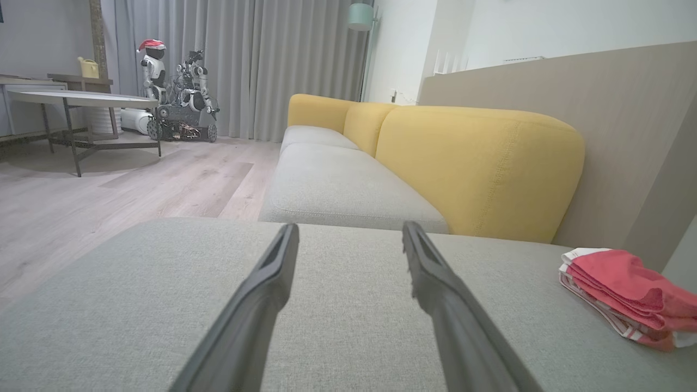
Q: Compared to the spot at (x=262, y=168), how much farther from the lens is the spot at (x=384, y=50)? Give it in m.
A: Just about 0.5m.
Q: Check whether the distance from the camera to the spot at (x=267, y=100) exceeds 2m.
A: yes
Q: Depth reading at the spot at (x=514, y=269)? Give it in m.
A: About 0.5m.
